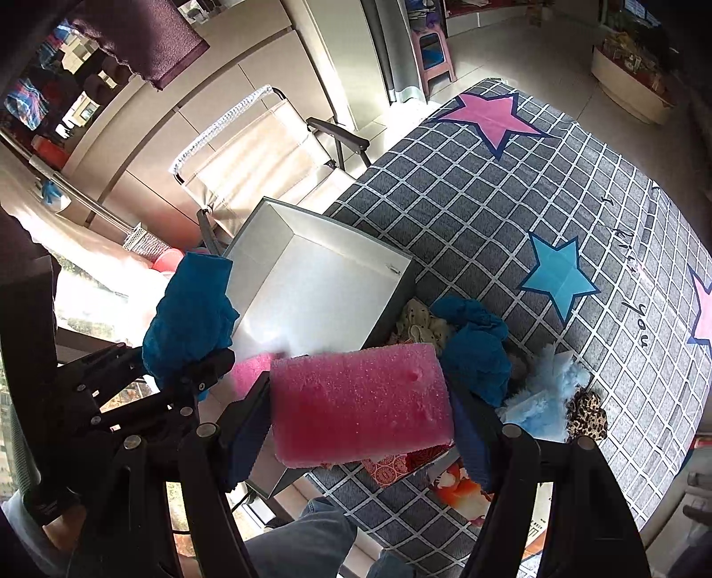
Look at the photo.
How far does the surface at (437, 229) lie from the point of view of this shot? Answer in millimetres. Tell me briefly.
About 352mm from the camera.
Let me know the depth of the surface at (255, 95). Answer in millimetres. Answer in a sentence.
It's 573mm away.
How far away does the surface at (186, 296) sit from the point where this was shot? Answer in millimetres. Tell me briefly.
Estimated at 138mm.
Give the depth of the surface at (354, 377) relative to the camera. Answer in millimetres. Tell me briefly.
Somewhere near 103mm.
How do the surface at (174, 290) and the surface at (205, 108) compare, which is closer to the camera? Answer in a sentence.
The surface at (174, 290) is closer.
